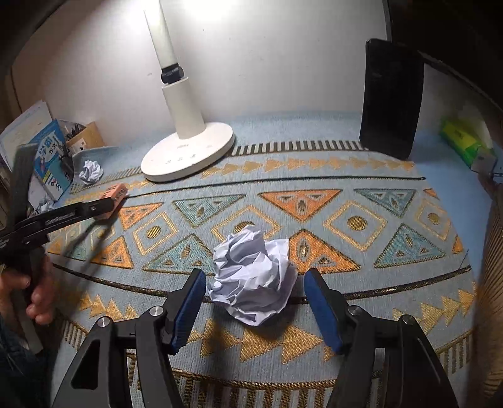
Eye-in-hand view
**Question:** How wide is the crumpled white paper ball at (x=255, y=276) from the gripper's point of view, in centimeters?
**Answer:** Somewhere near 4.9 centimeters.

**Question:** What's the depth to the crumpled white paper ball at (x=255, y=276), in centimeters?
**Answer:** The crumpled white paper ball at (x=255, y=276) sits about 9.6 centimeters away.

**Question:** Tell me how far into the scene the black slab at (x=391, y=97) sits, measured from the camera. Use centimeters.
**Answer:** About 15.2 centimeters.

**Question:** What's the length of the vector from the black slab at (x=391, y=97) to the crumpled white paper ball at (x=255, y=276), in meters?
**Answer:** My estimate is 0.250 meters.

